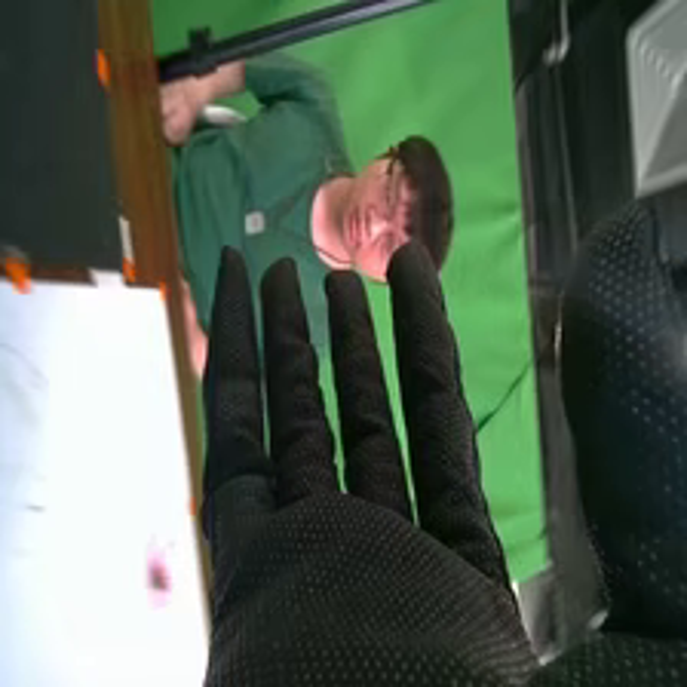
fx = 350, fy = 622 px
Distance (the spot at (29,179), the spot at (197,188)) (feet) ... 2.2
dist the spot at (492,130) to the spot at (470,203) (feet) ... 0.7
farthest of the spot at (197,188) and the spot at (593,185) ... spot at (593,185)
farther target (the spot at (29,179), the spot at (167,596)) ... spot at (167,596)
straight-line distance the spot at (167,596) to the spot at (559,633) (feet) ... 13.4
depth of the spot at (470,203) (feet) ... 4.8
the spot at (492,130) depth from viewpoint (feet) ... 4.8
